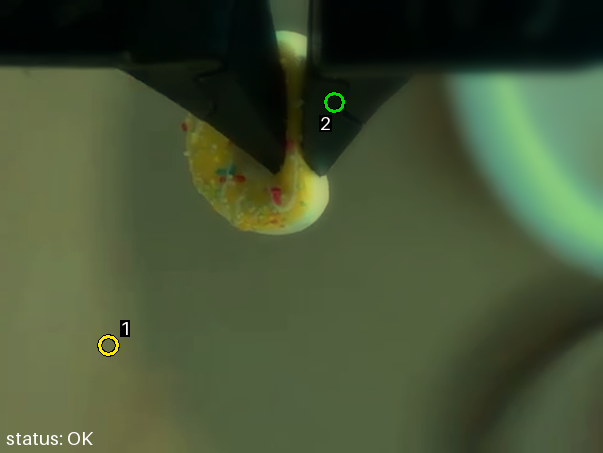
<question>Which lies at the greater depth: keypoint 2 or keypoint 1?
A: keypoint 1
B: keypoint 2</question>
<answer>A</answer>
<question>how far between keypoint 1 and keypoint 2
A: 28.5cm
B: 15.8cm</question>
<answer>B</answer>
